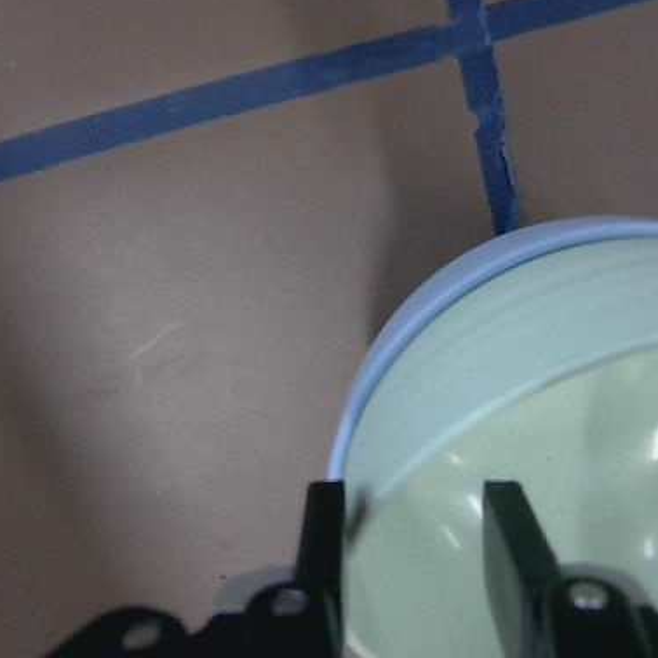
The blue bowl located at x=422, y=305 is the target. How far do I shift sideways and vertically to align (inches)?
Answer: 0.1 inches right / 1.5 inches up.
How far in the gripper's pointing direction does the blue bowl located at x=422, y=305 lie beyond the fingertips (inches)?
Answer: 1.3 inches.
